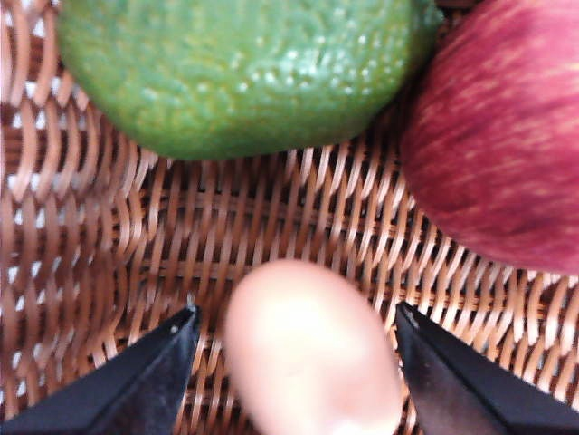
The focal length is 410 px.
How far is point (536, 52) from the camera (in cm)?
6.9
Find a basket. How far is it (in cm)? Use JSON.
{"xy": [109, 263], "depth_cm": 11.9}
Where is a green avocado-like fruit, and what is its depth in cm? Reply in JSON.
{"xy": [240, 72], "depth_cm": 7.6}
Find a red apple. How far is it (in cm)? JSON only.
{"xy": [498, 137], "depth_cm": 7.4}
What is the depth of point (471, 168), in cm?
8.1
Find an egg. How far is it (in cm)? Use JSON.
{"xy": [312, 349], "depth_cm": 9.9}
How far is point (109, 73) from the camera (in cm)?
7.8
